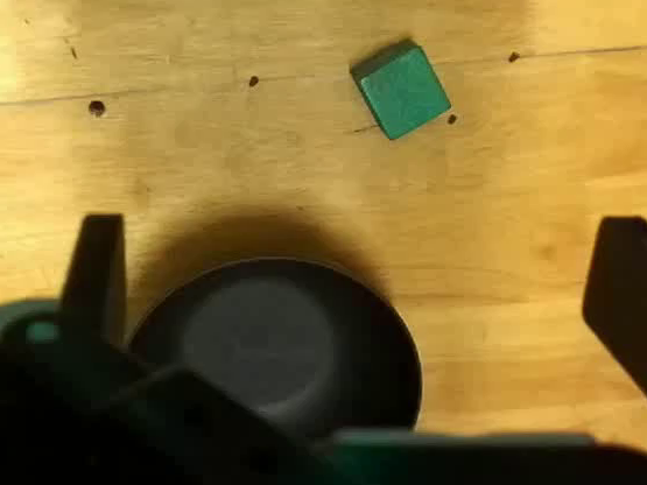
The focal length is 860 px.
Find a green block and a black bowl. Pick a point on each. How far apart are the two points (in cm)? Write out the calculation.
Green block: at (403, 90), depth ≈ 47.7 cm
Black bowl: at (268, 343), depth ≈ 54.1 cm
Difference in the image plane ≈ 16.7 cm
Depth difference = 54.1 − 47.7 = 6.4 cm
Distance = √(difference in the image plane² + depth difference²) = √(16.7² + 6.4²) = 17.9 cm
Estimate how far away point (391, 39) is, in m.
0.483
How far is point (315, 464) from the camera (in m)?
0.083
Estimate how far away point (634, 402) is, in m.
0.550
